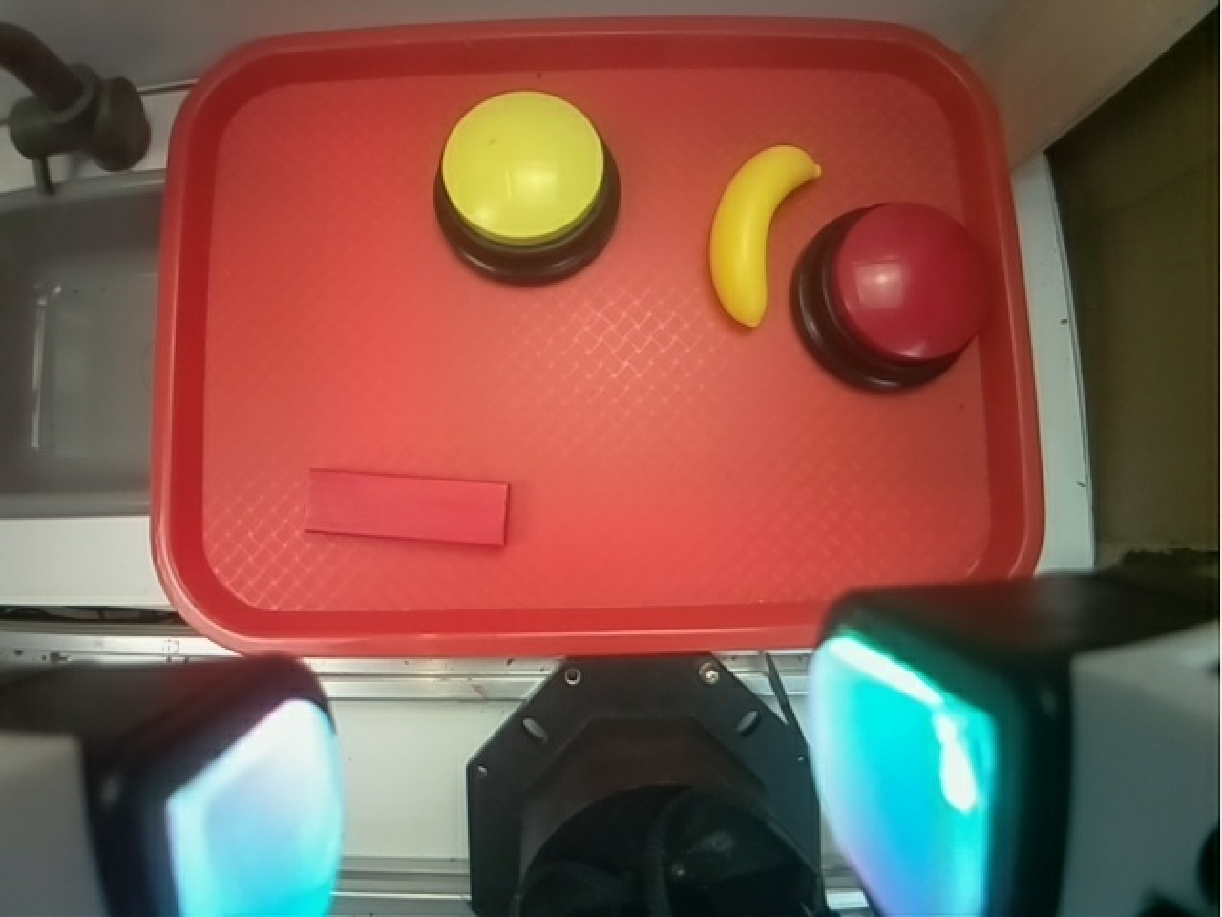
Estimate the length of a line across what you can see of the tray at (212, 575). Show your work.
Real size ≈ 40.4 cm
Edge pixels: (158, 349), (1026, 324)
Size in the image = √((1026 − 158)² + (349 − 324)²) = 868 px
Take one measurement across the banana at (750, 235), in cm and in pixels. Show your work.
Real size ≈ 8.3 cm
Edge pixels: (722, 308), (786, 145)
Size in the image = √((786 − 722)² + (308 − 145)²) = 175 px
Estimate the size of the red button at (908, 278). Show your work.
Real size ≈ 7.0 cm
Edge pixels: (908, 205), (908, 365)
Size in the image = 365 − 205 = 160 px
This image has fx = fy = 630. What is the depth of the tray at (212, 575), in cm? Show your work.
Distance from the camera = focal length × real size / size in the image = 630 × 40.4 / 868 = 29.3 cm
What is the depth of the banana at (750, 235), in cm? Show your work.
Distance from the camera = focal length × real size / size in the image = 630 × 8.3 / 175 = 29.9 cm
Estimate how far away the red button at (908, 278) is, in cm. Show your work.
Distance from the camera = focal length × real size / size in the image = 630 × 7.0 / 160 = 27.6 cm
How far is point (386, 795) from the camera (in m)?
0.282
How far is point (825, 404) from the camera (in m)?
0.295
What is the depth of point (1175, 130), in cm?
22.9
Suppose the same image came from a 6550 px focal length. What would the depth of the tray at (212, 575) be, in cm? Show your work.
Distance from the camera = focal length × real size / size in the image = 6550 × 40.4 / 868 = 304.9 cm
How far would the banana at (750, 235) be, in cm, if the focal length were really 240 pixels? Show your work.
Distance from the camera = focal length × real size / size in the image = 240 × 8.3 / 175 = 11.4 cm
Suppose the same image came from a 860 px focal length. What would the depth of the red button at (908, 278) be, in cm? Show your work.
Distance from the camera = focal length × real size / size in the image = 860 × 7.0 / 160 = 37.6 cm
